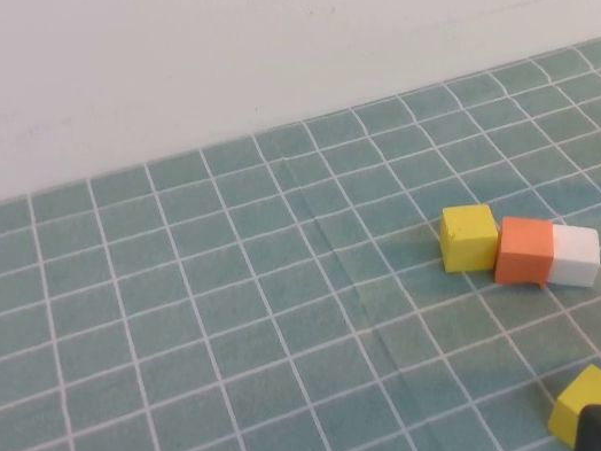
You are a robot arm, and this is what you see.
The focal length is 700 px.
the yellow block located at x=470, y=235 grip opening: 4.1 cm
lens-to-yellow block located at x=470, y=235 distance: 49.5 cm
